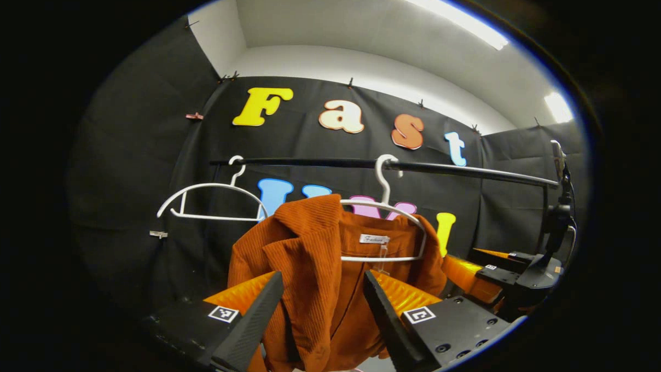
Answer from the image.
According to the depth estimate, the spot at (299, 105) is 85 cm from the camera.
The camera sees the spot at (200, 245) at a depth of 65 cm.
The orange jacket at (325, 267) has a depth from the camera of 18 cm.
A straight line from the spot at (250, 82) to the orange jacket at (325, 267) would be 123 cm long.
